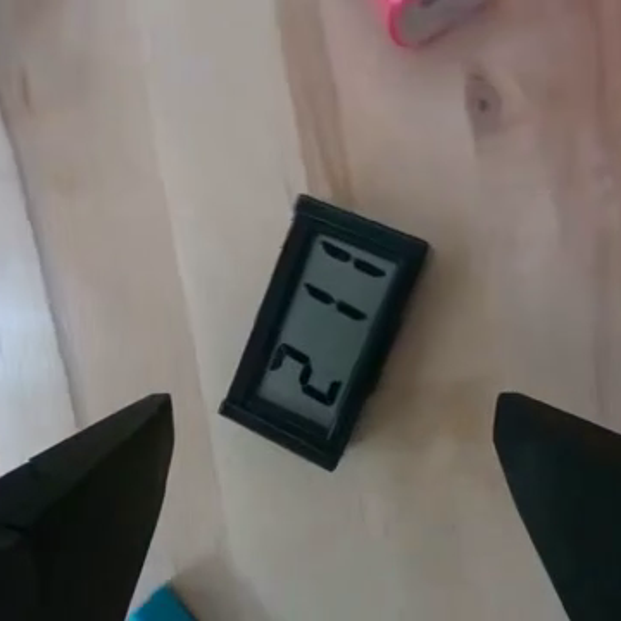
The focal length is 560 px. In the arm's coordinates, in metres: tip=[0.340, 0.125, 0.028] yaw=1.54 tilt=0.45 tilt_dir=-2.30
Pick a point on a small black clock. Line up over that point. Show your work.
Small black clock: pixel (323, 332)
Spot straight below the gripper: (372, 384)
Gap right in the picture: about -0.012 m
Gap up in the picture: about 0.014 m
Picture right, in the arm's axes = (cos(yaw), sin(yaw)) = (cos(1.54), sin(1.54)) = (0.031, 1.000)
Picture up, in the arm's axes = (-sin(yaw), cos(yaw)) = (-1.000, 0.031)
Move = gap right * picture right + gap up * picture up = -0.012 * (0.031, 1.000) + 0.014 * (-1.000, 0.031) = (-0.014, -0.012) m
Target = tip + move = (0.340, 0.125) + (-0.014, -0.012) = (0.326, 0.113) m
Length of the move = sqrt((-0.014)^2 + (-0.012)^2) = 0.018 m
Lined up already (within 0.02 m)? 0.018 < 0.02, so yes
